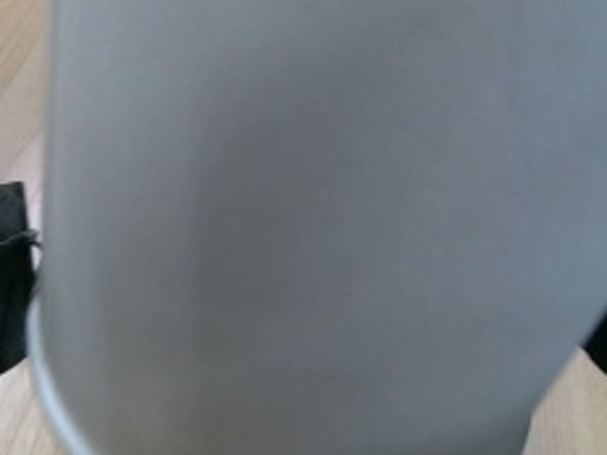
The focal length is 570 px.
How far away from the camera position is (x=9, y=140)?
0.19 m

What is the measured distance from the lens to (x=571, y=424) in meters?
0.21

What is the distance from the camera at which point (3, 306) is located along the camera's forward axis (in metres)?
0.07

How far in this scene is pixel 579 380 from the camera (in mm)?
222

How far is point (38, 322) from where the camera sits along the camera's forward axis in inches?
3.06

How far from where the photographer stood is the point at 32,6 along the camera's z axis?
0.23 metres

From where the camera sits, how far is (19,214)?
0.259 feet

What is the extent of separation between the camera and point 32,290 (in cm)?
7.8
